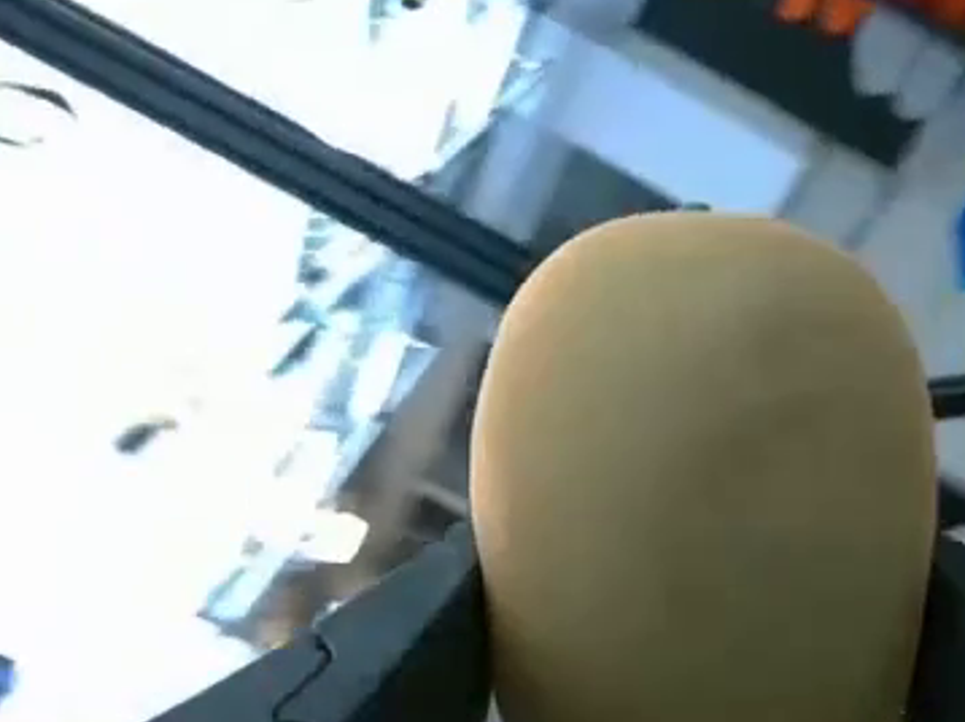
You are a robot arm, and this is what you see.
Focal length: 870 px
The brown-green oval fruit at pixel (707,464) lies roughly 0.030m from the fingertips.
